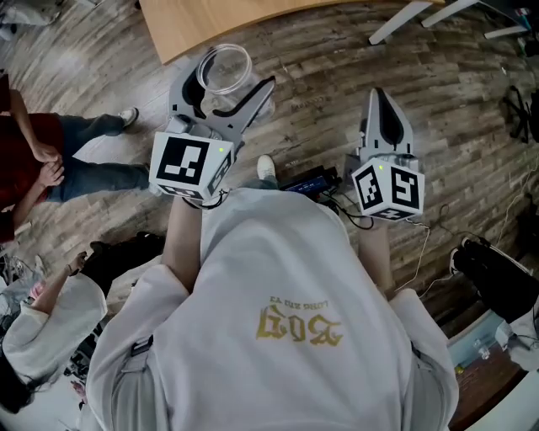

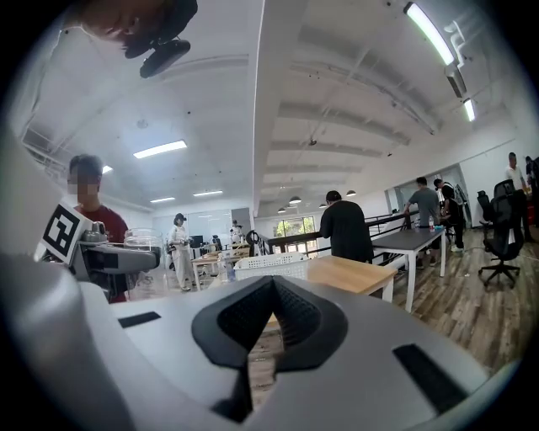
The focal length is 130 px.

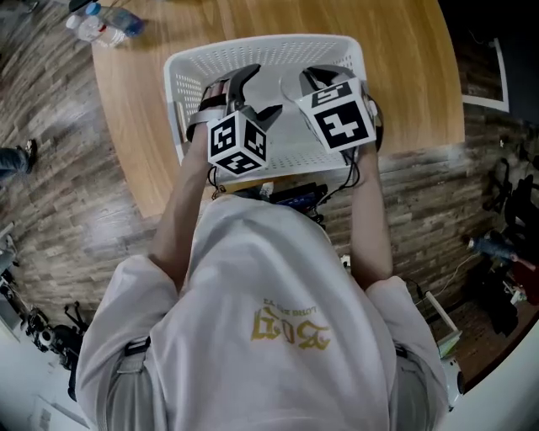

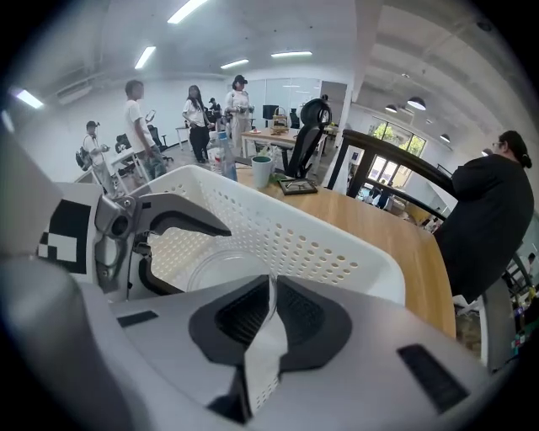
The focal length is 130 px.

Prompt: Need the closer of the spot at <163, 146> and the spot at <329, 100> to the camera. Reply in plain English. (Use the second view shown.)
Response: the spot at <163, 146>

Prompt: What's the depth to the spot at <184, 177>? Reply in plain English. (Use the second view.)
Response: Close to 4.40 m.

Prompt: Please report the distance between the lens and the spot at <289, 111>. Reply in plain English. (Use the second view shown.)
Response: Approximately 2.35 m.

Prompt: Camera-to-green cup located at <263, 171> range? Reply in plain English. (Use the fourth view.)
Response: Close to 0.49 m.

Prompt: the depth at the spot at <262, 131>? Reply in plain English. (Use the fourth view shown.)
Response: I'd say 1.57 m.

